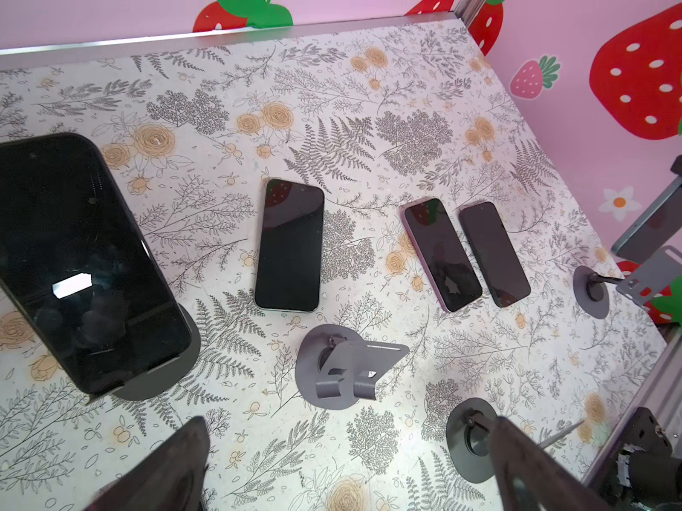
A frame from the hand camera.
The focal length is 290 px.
Need to align with the round-based stand at pixel (466, 437): what's my horizontal and vertical correction? Give it in centimeters. Reply in plain English. You point straight at the round-based stand at pixel (466, 437) after moving 13 centimetres to the right and 23 centimetres down.
Do you need to move left to be aligned with the dark phone at pixel (287, 286)? yes
remaining gripper advance to the dark phone at pixel (287, 286)? Give it in centimeters. Reply in plain English. Moving straight along its axis, the tool tip reaches the level of the dark phone at pixel (287, 286) after 20 centimetres.
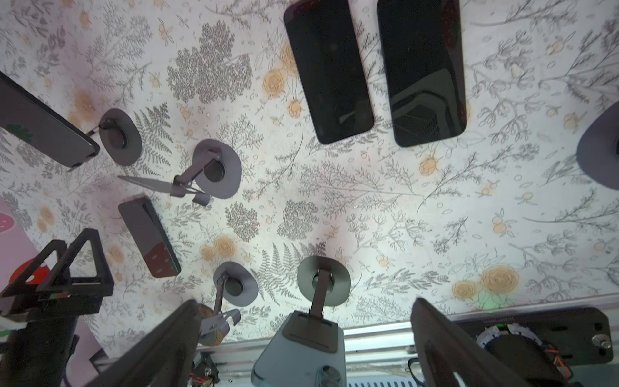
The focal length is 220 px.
Need to align with the phone at pixel (317, 20): what's my horizontal and vertical correction? Give it in centimeters. Reply in plain English. You point straight at the phone at pixel (317, 20) after moving 1 centimetre to the right and 14 centimetres up.
remaining gripper advance to the phone at pixel (317, 20)? Give it in centimeters. Reply in plain English. Moving straight along its axis, the tool tip reaches the level of the phone at pixel (317, 20) after 22 centimetres.
